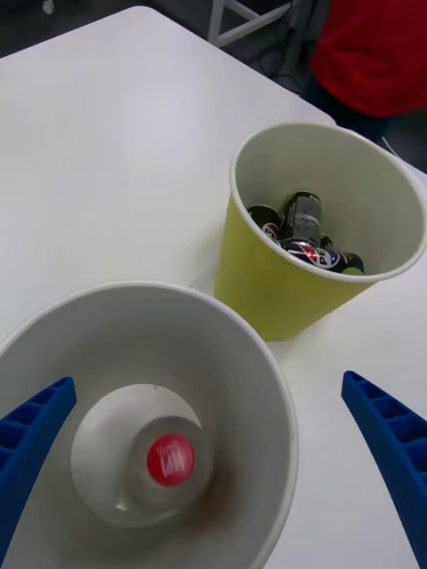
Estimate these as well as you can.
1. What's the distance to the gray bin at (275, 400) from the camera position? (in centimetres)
About 24.9 cm
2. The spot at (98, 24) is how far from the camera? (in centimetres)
About 81.9 cm
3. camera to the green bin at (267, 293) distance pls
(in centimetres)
About 37.5 cm
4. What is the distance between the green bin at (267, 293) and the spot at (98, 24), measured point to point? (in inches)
About 33.0 in
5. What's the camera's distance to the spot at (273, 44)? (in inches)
About 97.2 in
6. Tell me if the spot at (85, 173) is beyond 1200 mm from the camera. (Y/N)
N
